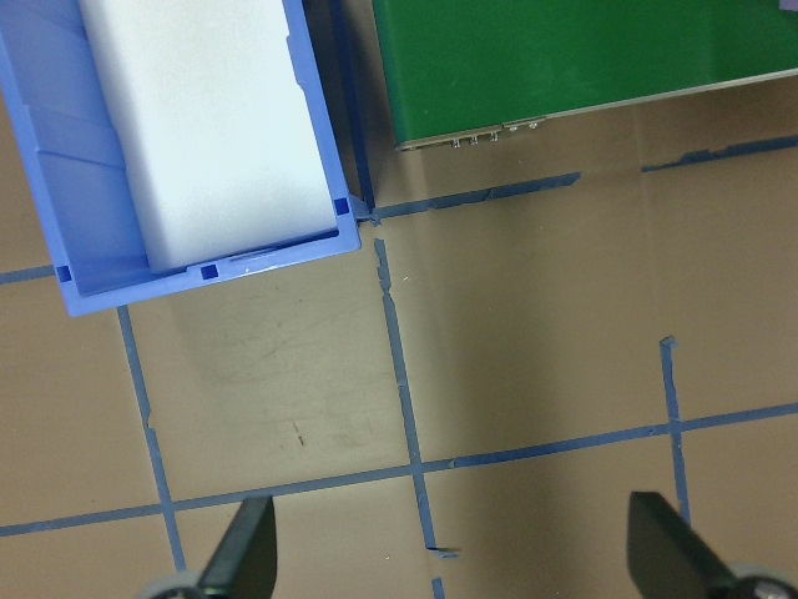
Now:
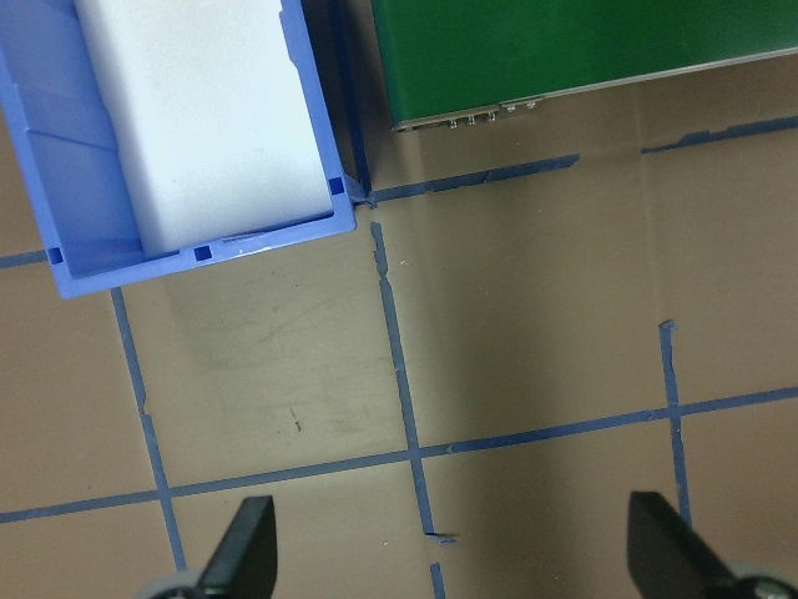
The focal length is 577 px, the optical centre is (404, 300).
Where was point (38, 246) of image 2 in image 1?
[45, 262]
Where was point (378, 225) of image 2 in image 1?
[381, 241]
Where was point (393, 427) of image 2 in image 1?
[395, 441]
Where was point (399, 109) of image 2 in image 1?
[403, 128]
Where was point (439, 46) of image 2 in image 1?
[442, 69]
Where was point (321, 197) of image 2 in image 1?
[325, 215]
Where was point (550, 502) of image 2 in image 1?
[552, 517]
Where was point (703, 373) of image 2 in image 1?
[704, 389]
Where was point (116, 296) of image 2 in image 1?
[122, 312]
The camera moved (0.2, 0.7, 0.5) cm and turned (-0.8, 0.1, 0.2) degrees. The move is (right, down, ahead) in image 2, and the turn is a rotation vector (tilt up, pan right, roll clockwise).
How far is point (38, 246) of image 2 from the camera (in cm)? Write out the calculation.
Same point in image 1: (45, 262)
Lens distortion: small
Corrected for the turn = (45, 262) rotated by (0.8, -0.1, -0.2) degrees = (43, 255)
Shift in y = 255 - 246 = 9 px, too small to triangulate
Depth: about 52.0 cm
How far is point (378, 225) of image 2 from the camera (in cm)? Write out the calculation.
Same point in image 1: (381, 241)
Lens distortion: small
Corrected for the turn = (381, 241) rotated by (0.8, -0.1, -0.2) degrees = (380, 233)
Shift in y = 233 - 225 = 8 px, too small to triangulate
Depth: about 51.0 cm
